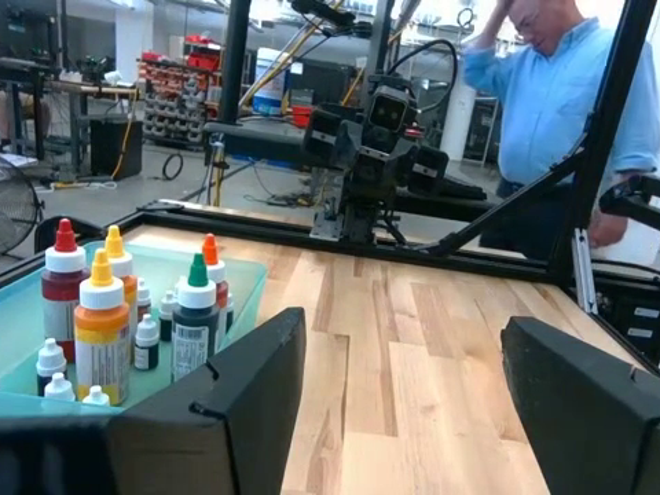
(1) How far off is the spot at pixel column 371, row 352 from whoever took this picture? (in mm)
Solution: approximately 372 millimetres
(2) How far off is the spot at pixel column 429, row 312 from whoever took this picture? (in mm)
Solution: approximately 443 millimetres
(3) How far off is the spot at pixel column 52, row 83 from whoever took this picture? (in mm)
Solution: approximately 2958 millimetres
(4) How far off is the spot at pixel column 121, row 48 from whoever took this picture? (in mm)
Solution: approximately 3763 millimetres
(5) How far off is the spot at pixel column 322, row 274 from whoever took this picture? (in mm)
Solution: approximately 488 millimetres
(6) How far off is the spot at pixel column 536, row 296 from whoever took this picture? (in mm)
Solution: approximately 513 millimetres
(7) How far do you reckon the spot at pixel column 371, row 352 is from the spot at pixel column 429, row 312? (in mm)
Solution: approximately 99 millimetres
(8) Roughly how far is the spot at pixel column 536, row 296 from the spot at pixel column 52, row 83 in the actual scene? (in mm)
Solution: approximately 3338 millimetres
